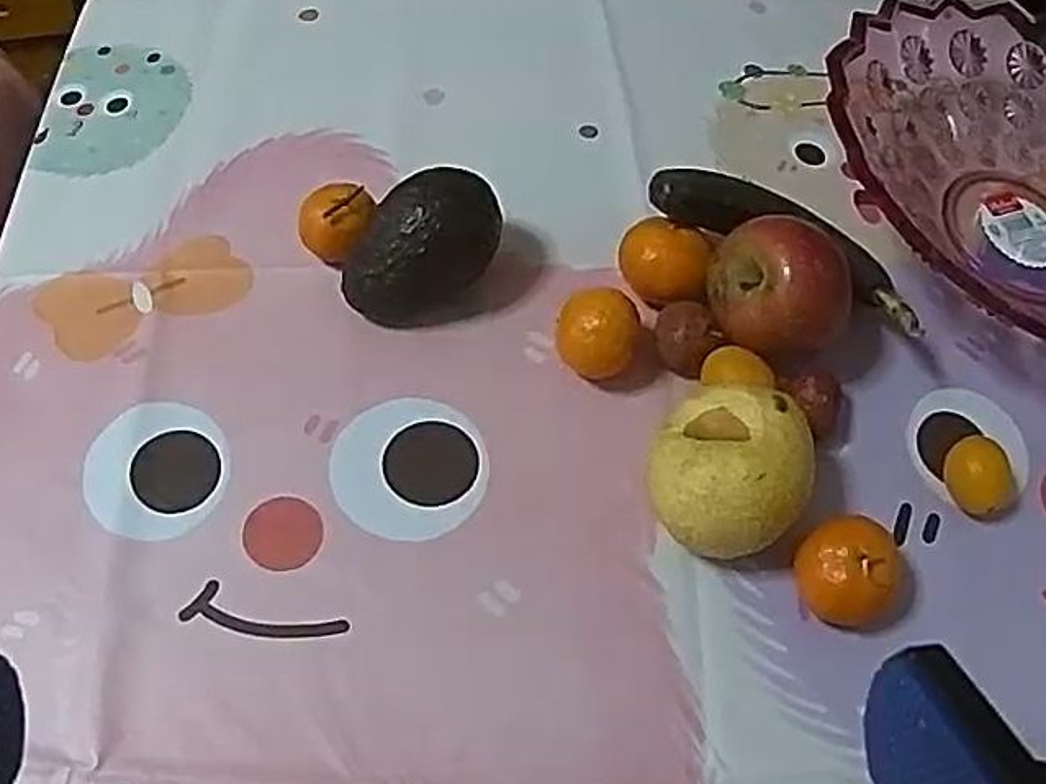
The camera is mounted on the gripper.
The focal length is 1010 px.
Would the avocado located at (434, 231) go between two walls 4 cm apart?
no
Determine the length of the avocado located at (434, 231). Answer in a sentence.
Lengthwise, the avocado located at (434, 231) comes in at around 8.2 cm.
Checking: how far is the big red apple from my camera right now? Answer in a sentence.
The big red apple lies at roughly 41.0 cm from the camera.
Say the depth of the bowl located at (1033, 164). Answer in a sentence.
The bowl located at (1033, 164) has a depth from the camera of 52.9 cm.
